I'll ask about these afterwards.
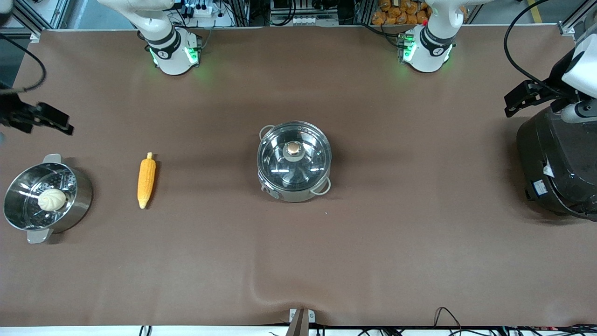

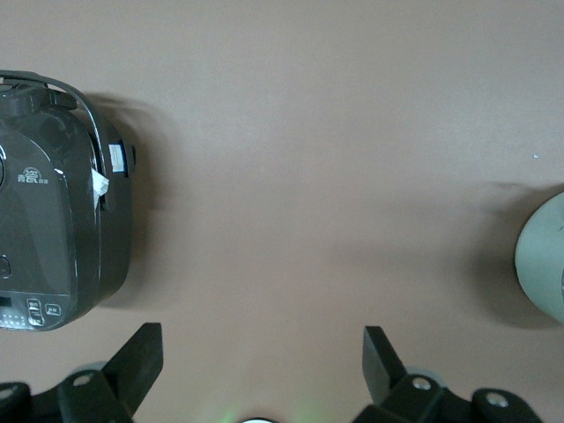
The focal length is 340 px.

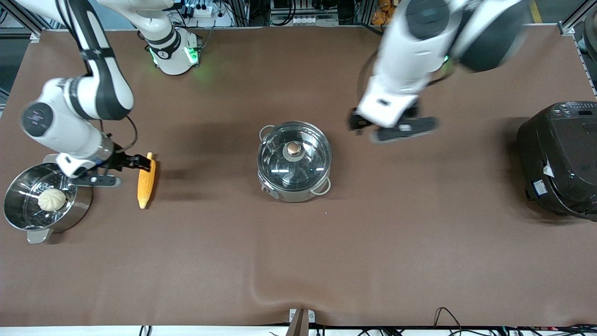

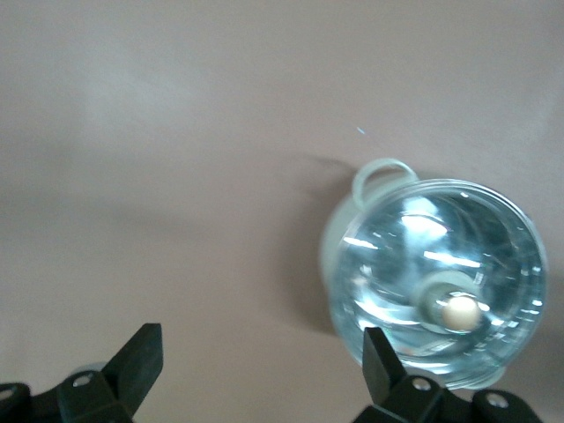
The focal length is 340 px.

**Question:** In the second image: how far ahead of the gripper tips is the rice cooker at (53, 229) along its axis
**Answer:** Something like 315 millimetres.

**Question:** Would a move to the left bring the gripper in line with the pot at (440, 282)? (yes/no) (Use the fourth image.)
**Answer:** No

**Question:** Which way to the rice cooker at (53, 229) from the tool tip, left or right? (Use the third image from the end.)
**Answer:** Left, I think.

